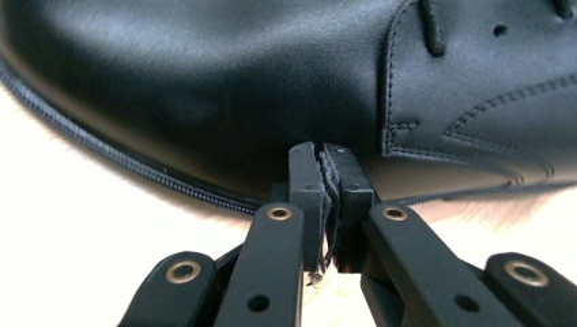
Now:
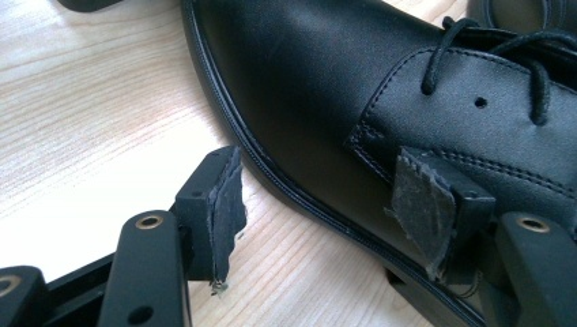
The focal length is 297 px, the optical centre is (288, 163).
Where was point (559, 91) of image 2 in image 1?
out of view
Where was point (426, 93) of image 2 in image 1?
moved
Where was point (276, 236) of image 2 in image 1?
hidden
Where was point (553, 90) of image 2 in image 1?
out of view
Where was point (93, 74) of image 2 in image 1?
out of view
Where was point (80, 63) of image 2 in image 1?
out of view
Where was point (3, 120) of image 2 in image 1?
out of view
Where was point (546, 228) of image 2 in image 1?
on the gripper
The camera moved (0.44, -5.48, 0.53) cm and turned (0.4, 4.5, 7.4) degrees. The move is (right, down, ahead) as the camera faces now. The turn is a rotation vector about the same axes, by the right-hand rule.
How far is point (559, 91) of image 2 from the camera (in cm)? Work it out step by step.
Same point in image 1: out of view, so can't triangulate
Estimated depth ~ 8.4 cm
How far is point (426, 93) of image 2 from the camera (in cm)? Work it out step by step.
Same point in image 1: it moved, so can't triangulate
Estimated depth ~ 9.3 cm
